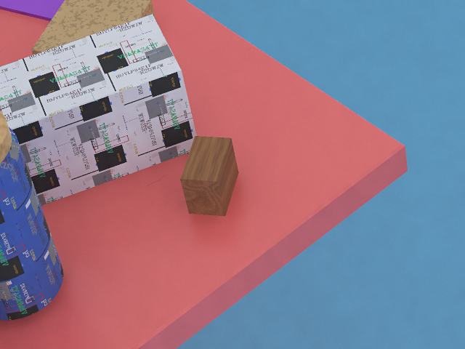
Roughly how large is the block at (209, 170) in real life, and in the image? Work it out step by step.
Physical size ≈ 5.5 cm
Opposite edges: (206, 214), (212, 137)
Apparent size = √((212 - 206)² + (214 - 137)²) = 77 px
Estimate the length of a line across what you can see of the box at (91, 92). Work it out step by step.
Physical size ≈ 10.4 cm
Opposite edges: (73, 41), (121, 176)
Apparent size = √((121 - 73)² + (176 - 41)²) = 143 px
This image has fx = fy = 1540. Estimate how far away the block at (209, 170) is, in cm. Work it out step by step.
Depth = focal length · physical size / apparent size = 1540 · 5.5 / 77 = 110.0 cm
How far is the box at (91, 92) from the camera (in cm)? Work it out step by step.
Depth = focal length · physical size / apparent size = 1540 · 10.4 / 143 = 112.0 cm
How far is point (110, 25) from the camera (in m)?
1.216
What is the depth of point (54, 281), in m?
1.046
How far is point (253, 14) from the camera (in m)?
2.200
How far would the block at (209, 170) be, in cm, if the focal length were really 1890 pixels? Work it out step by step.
Depth = focal length · physical size / apparent size = 1890 · 5.5 / 77 = 135.0 cm
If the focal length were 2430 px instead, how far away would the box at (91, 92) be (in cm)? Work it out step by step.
Depth = focal length · physical size / apparent size = 2430 · 10.4 / 143 = 176.7 cm
